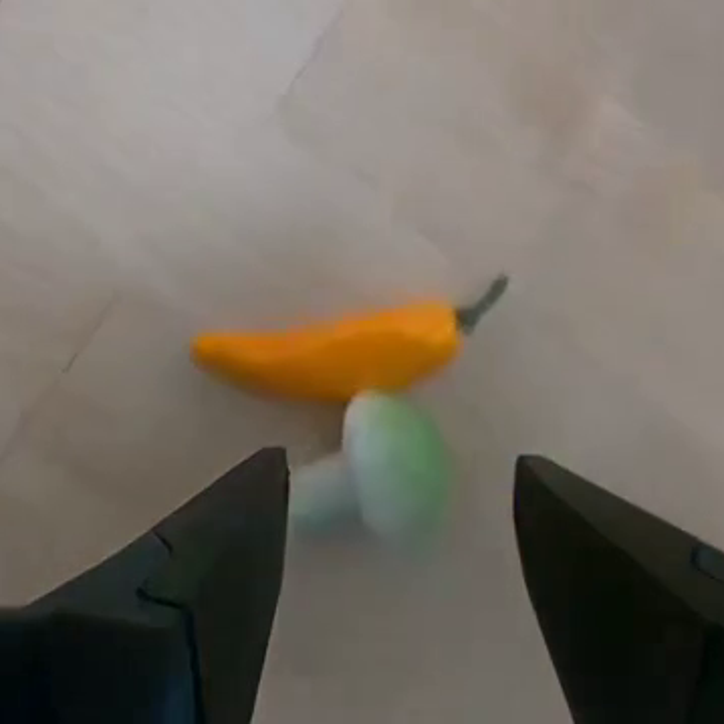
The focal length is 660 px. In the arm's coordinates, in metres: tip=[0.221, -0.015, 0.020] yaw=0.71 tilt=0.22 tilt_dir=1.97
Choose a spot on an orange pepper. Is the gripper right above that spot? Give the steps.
Orange pepper: at (333, 345)
Going straight down, the gripper lands at: (396, 448)
Error right in the image ≈ -0.012 m
Error up in the image ≈ 0.020 m
Image right, in the arm's axes = (cos(yaw), sin(yaw)) = (cos(0.71), sin(0.71)) = (0.758, 0.652)
Image up, in the arm's axes = (-sin(yaw), cos(yaw)) = (-0.652, 0.758)
Move = error right × image right + error up × image up = -0.012 × (0.758, 0.652) + 0.020 × (-0.652, 0.758) = (-0.022, 0.007) m
Target = tip + move = (0.221, -0.015) + (-0.022, 0.007) = (0.199, -0.008) m
Length of the move = √((-0.022)² + 0.007²) = 0.023 m
Lined up (within 0.02 m)? 0.023 ≥ 0.02, so no
